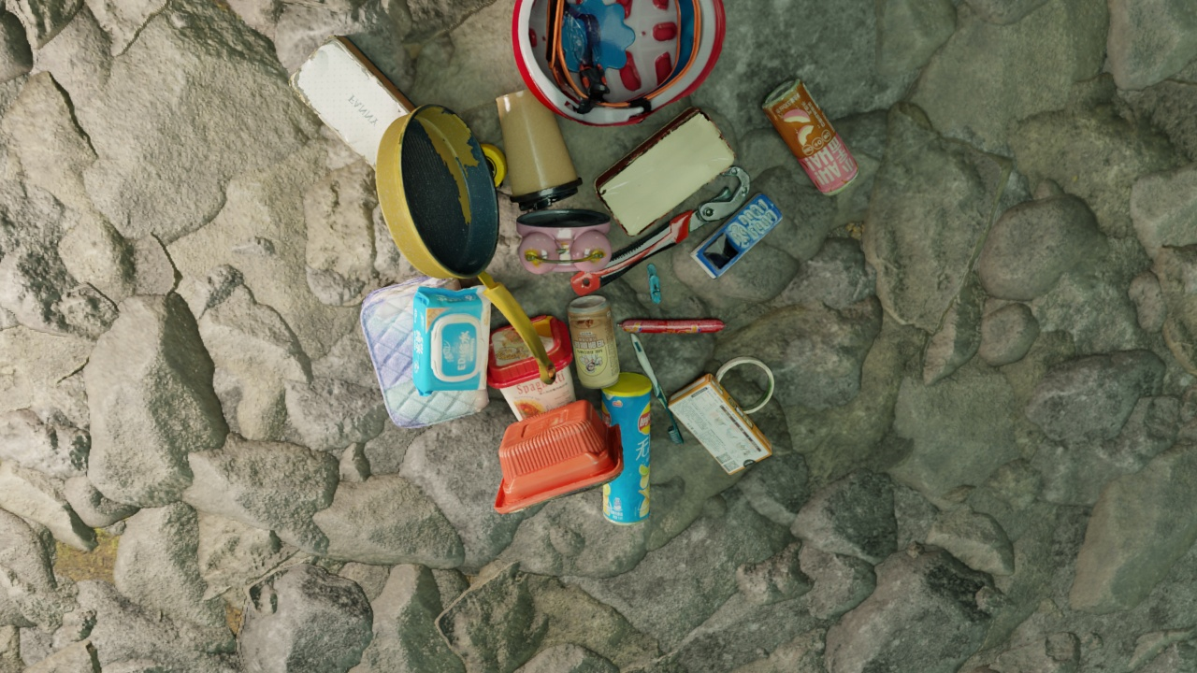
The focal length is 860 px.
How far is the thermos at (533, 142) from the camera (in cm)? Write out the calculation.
Edge pixels: (504, 94), (549, 205)
Actual size across the line of sight ≈ 14.6 cm
Size in pixels = √((549 - 504)² + (205 - 94)²) = 120 px
Depth = focal length × actual size / size in pixels = 860 × 14.6 / 120 = 104.6 cm
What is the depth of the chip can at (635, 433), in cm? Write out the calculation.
Edge pixels: (626, 371), (626, 524)
Actual size across the line of sight ≈ 21.6 cm
Size in pixels = 524 - 371 = 153 px
Depth = focal length × actual size / size in pixels = 860 × 21.6 / 153 = 121.4 cm
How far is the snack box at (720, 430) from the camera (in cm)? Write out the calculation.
Edge pixels: (689, 384), (757, 461)
Actual size across the line of sight ≈ 14.7 cm
Size in pixels = √((757 - 689)² + (461 - 384)²) = 103 px
Depth = focal length × actual size / size in pixels = 860 × 14.7 / 103 = 122.7 cm
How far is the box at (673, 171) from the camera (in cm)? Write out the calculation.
Edge pixels: (611, 212), (720, 129)
Actual size across the line of sight ≈ 17.2 cm
Size in pixels = √((720 - 611)² + (212 - 129)²) = 137 px
Depth = focal length × actual size / size in pixels = 860 × 17.2 / 137 = 108.0 cm
